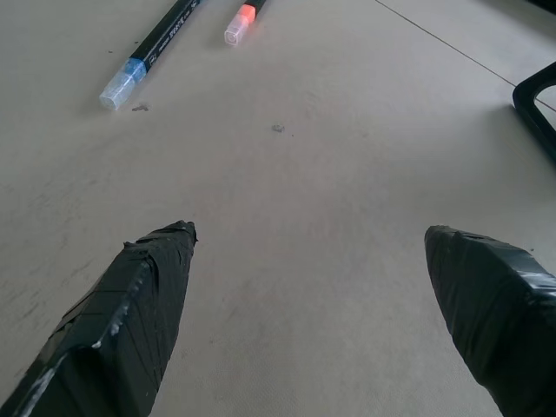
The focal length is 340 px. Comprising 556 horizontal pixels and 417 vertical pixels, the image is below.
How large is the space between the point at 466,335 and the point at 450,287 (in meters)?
0.012

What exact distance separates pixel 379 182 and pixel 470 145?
6.7 cm

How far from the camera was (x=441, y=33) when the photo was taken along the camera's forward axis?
0.251 meters

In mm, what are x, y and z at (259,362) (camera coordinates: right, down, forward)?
(-5, 57, 126)

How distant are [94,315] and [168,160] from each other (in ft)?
0.394

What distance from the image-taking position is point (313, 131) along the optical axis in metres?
0.189

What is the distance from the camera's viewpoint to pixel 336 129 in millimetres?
191

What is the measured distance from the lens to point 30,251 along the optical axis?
139 mm

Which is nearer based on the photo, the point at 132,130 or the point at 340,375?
the point at 340,375

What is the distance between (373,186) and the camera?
17.4cm

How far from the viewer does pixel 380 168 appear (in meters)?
0.180

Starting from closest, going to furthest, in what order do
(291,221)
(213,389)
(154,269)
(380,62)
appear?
(154,269)
(213,389)
(291,221)
(380,62)

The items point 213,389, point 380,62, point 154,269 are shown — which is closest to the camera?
point 154,269

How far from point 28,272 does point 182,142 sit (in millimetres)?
88

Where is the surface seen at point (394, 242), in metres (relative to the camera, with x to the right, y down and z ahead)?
(0.056, 0.016, 0.158)

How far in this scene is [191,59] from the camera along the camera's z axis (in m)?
0.209

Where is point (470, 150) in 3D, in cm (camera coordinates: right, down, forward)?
(11.2, -3.3, 19.3)

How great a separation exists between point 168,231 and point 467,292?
0.076m

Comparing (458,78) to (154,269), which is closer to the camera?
(154,269)

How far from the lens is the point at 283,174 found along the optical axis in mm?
172

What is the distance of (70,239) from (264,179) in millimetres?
89

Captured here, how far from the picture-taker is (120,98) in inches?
7.33
